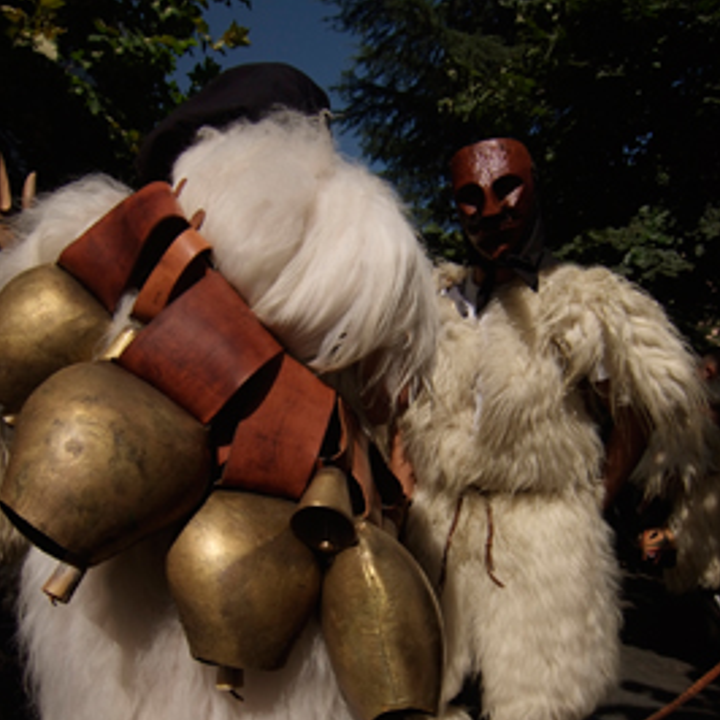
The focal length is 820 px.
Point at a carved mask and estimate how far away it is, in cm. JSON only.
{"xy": [493, 196], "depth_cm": 161.5}
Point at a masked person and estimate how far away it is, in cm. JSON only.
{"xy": [531, 512], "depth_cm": 161.1}
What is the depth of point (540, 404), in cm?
153.4
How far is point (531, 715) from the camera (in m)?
1.583
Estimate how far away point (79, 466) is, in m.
0.908
